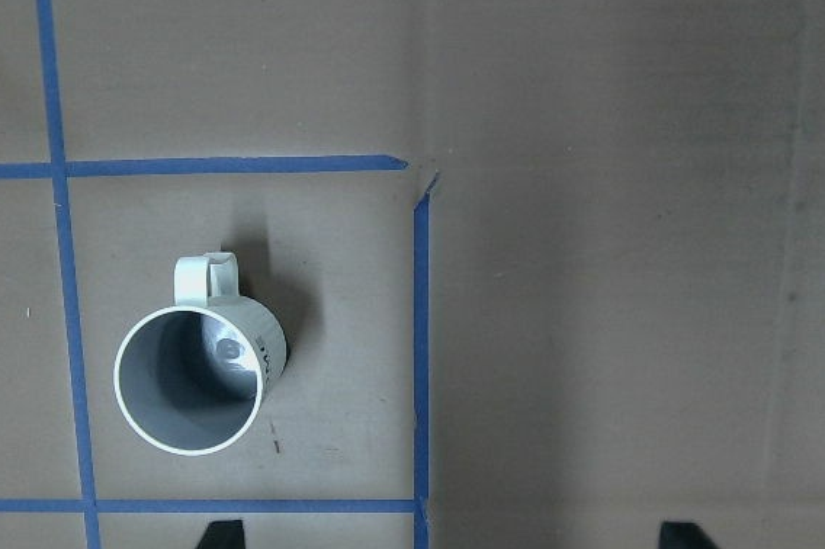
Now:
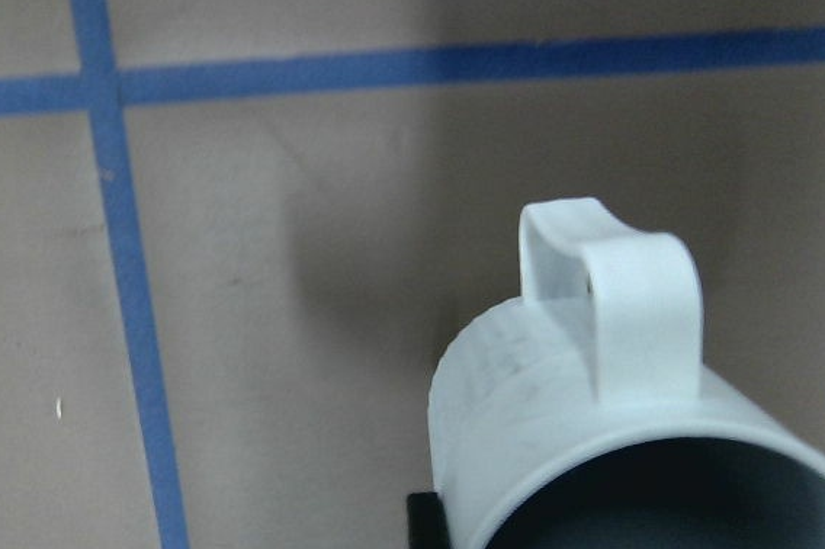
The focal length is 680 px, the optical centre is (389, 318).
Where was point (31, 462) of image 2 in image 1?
[11, 341]
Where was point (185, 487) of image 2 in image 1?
[83, 359]
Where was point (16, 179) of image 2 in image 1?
[19, 204]
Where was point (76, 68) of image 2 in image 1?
[48, 159]
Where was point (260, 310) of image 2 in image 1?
[122, 269]
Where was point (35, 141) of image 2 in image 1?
[29, 189]
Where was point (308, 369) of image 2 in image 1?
[143, 300]
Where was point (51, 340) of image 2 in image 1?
[27, 279]
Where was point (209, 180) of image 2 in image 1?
[101, 208]
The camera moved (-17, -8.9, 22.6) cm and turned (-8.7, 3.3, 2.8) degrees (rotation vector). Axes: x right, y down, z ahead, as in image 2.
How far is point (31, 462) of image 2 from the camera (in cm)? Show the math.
Same point in image 1: (11, 341)
Lens distortion: small
With the camera's turn undone = (11, 341) rotated by (8.7, -3.3, -2.8) degrees = (-45, 257)
Parallax in y = 257 - 462 = -205 px
Pixels from centre = 257 - 318 = -61 px
Depth = (focal length · move down - pixels from centre · move ahead) / parallax = (680 · (-8.9) - (-61) · 22.6) / (-205) = (-6052 - (-1378.6)) / (-205) = -4673.4 / (-205) = 22.8 cm
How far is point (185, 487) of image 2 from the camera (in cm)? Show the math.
Same point in image 1: (83, 359)
Lens distortion: small
With the camera's turn undone = (83, 359) rotated by (8.7, -3.3, -2.8) degrees = (34, 272)
Parallax in y = 272 - 487 = -215 px
Pixels from centre = 272 - 318 = -46 px
Depth = (focal length · move down - pixels from centre · move ahead) / parallax = (680 · (-8.9) - (-46) · 22.6) / (-215) = (-6052 - (-1039.6)) / (-215) = -5012.4 / (-215) = 23.3 cm
